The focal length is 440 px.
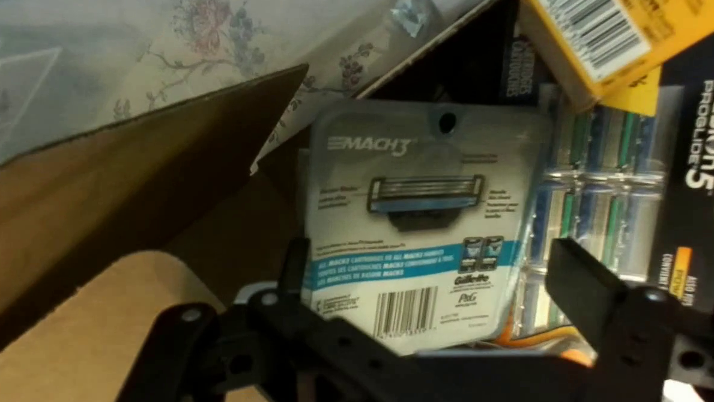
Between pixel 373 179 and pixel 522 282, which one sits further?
pixel 522 282

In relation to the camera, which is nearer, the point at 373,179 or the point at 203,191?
the point at 373,179

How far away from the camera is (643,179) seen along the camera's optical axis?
186mm

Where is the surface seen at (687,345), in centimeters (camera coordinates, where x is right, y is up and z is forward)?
(8.3, -3.6, 11.2)

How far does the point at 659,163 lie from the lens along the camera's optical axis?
0.183 m

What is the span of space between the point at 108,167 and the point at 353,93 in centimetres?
18.5

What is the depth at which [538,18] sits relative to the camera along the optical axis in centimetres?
15.6

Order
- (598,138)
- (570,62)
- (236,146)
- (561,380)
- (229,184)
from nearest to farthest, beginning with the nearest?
(561,380) < (570,62) < (598,138) < (236,146) < (229,184)

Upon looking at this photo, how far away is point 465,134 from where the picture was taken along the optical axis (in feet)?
0.568

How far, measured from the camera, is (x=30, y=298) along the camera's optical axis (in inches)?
5.27

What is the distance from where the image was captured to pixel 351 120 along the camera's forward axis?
15.3 centimetres

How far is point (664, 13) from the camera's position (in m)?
0.141

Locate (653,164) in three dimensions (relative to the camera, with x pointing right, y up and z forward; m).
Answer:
(0.122, 0.015, 0.184)

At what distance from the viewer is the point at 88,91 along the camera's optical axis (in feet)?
1.034

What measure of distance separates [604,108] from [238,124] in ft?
0.519

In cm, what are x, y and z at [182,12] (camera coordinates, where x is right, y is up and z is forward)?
(-11.3, 12.2, 28.2)

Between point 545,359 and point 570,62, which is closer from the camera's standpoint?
point 545,359

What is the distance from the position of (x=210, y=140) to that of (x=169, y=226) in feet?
0.229

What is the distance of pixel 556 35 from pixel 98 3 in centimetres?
28.8

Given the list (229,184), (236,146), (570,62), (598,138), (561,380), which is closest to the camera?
(561,380)

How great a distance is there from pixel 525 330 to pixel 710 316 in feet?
0.326

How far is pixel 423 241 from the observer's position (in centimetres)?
18.3

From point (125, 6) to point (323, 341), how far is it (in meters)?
0.291
